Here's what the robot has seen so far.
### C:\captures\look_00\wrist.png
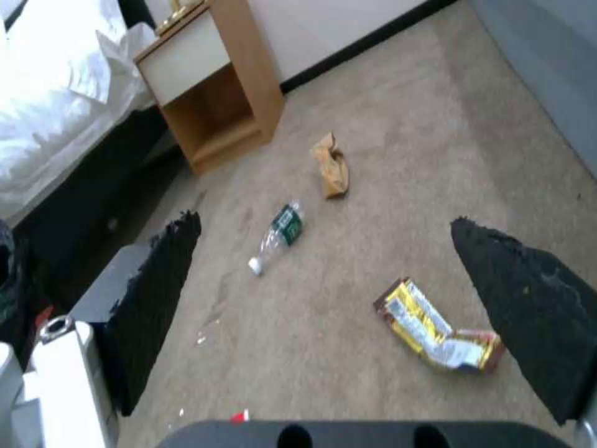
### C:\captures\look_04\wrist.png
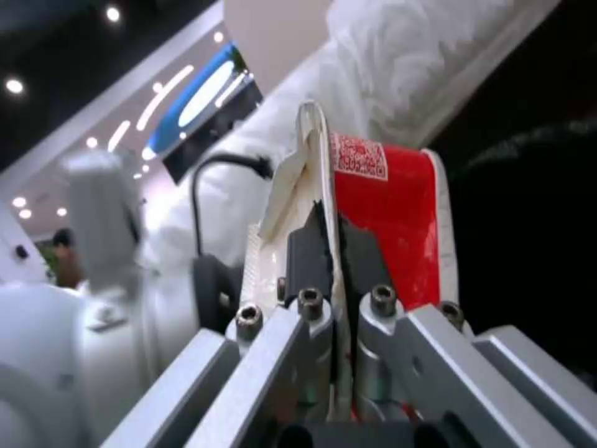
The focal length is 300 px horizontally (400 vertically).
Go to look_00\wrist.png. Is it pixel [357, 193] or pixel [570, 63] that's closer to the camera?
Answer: pixel [570, 63]
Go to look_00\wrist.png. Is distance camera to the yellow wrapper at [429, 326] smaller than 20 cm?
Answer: no
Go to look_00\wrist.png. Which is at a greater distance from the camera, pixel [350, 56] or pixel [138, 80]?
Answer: pixel [350, 56]
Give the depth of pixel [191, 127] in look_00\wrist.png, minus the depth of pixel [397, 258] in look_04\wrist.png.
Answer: 121.9 cm
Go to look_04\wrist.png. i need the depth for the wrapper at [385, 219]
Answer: approximately 17.0 cm
